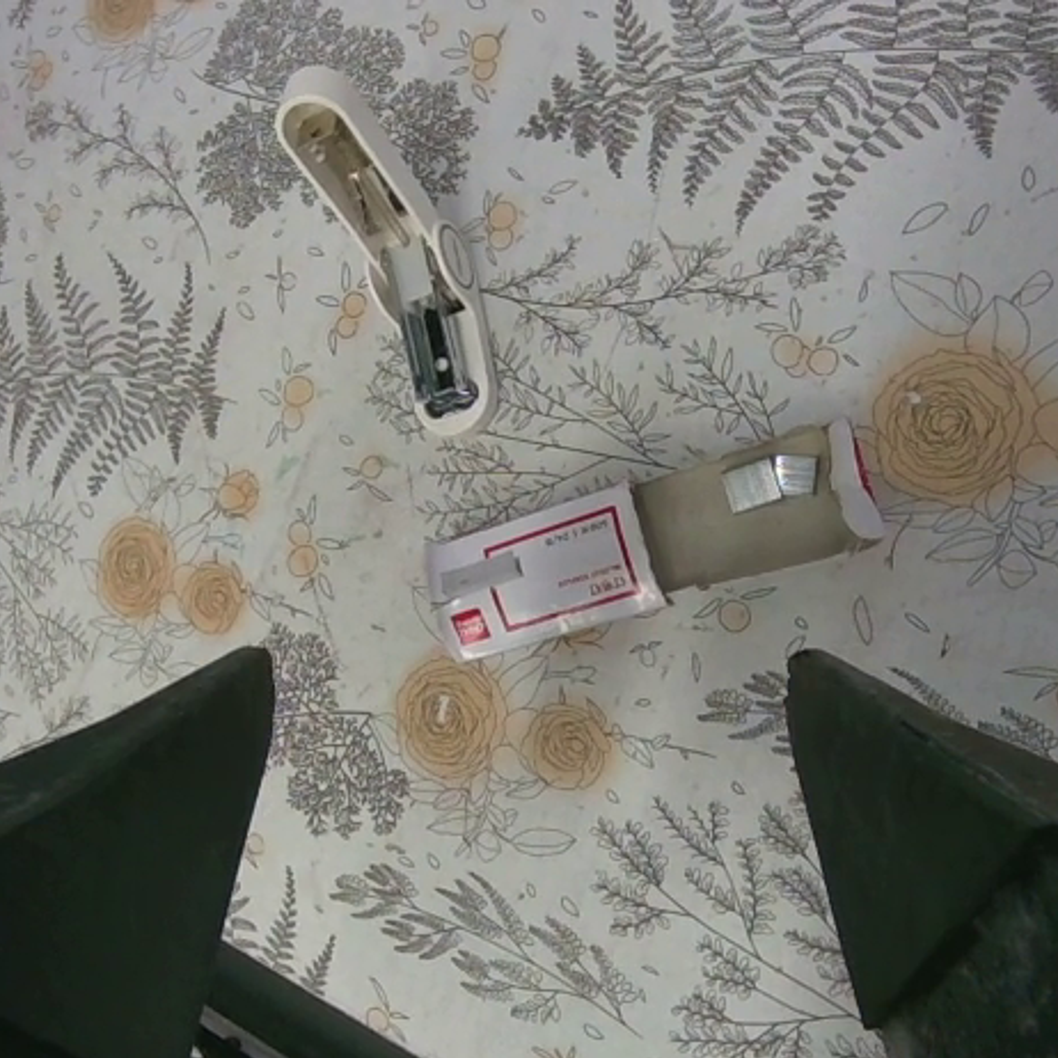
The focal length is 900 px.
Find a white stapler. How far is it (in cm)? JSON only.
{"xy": [424, 280], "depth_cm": 28.0}
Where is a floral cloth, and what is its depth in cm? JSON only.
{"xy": [108, 445], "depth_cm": 35.6}
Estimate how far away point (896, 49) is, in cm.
24.8
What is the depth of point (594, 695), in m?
0.272
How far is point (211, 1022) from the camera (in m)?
0.324
